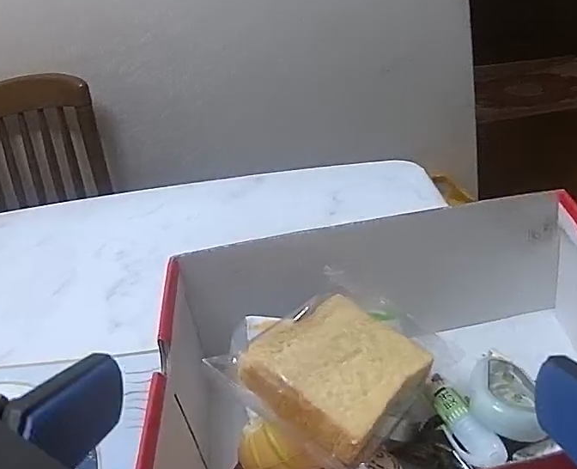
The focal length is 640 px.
Measure the straight-line distance from the pale green tube at pixel (476, 445) to pixel (362, 90).

About 117.1 centimetres.

How far away does the white marble table at pixel (71, 261) sit from the point where this was shot?

65.5 centimetres or so.

Estimate how far from the lens pixel (27, 302) is.

Depth: 60.3 centimetres.

Which of pixel (209, 465) or the pale green tube at pixel (476, 445) is the shorter distance from the camera?

The pale green tube at pixel (476, 445) is in front.

Compare pixel (422, 84) with the yellow packet at pixel (273, 454): which one is closer to the camera?

The yellow packet at pixel (273, 454), by the look of it.

What depth would a depth sensor at the camera report for pixel (362, 90)?

Looks like 140.6 centimetres.

which one is more distant pixel (265, 227) or pixel (173, 146)

It would be pixel (173, 146).

What depth does the camera see pixel (202, 272) at?

I'd say 43.1 centimetres.

